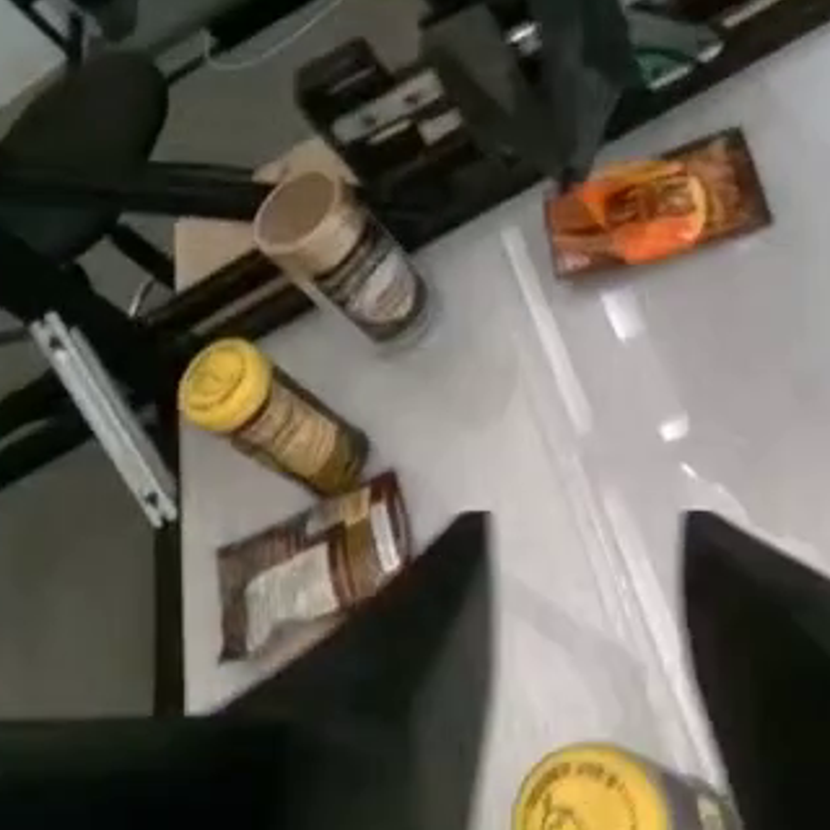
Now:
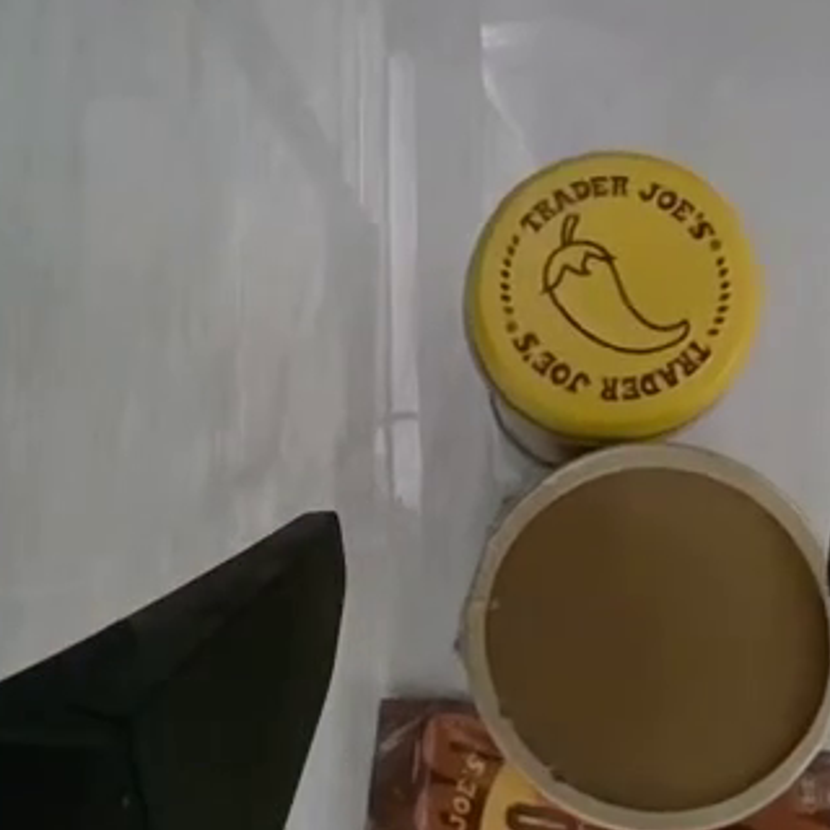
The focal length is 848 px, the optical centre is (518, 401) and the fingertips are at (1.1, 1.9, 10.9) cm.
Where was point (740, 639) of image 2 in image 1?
out of view
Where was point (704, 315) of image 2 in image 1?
out of view
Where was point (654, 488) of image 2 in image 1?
out of view
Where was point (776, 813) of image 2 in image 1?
out of view
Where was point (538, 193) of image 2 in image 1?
[530, 784]
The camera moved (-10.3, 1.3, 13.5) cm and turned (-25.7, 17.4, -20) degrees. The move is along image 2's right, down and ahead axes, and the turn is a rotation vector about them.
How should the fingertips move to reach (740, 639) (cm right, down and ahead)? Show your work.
In image 1: out of view, so can't triangulate
Estimated depth ≈ 13.0 cm
Right of the camera = (x - centre x) × depth / focal length = (740 - 518) × 13.0 / 848 = 3.4 cm
Down from the camera = (y - centre y) × depth / focal length = (639 - 401) × 13.0 / 848 = 3.6 cm
Offset = (right, down, depth) - fingertips = (3.4, 3.6, 13.0) - (1.1, 1.9, 10.9) = (2.3, 1.7, 2.1) cm
Between the fingers? no
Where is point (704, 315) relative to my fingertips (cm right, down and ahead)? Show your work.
In image 1: out of view, so can't triangulate
Estimated depth ≈ 13.6 cm
Right of the camera = (x - centre x) × depth / focal length = (704 - 518) × 13.6 / 848 = 3.0 cm
Down from the camera = (y - centre y) × depth / focal length = (315 - 401) × 13.6 / 848 = -1.4 cm
Offset = (right, down, depth) - fingertips = (3.0, -1.4, 13.6) - (1.1, 1.9, 10.9) = (1.9, -3.3, 2.7) cm
Between the fingers? no
